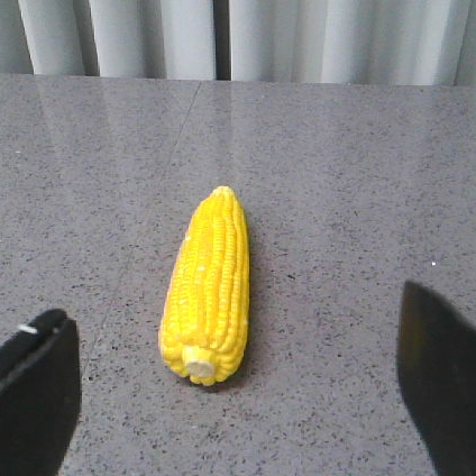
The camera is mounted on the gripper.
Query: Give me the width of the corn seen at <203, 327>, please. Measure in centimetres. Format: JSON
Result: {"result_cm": 4.8}
